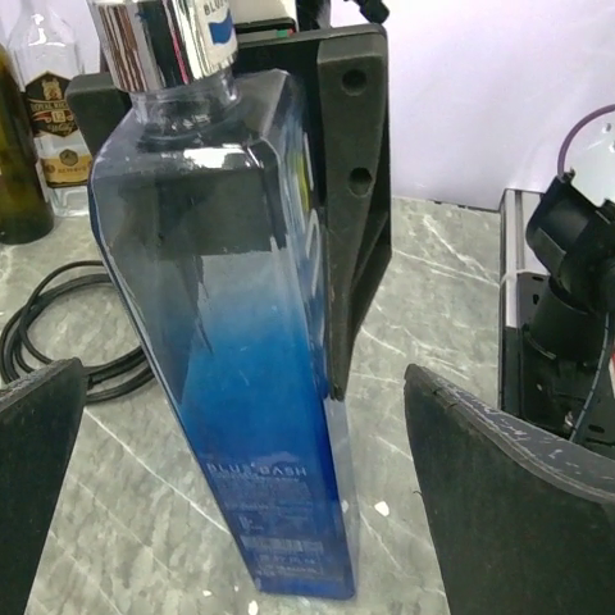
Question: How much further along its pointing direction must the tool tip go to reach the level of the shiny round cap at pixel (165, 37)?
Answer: 2.0 inches

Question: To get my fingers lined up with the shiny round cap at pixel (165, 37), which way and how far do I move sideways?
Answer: left: 0.7 inches

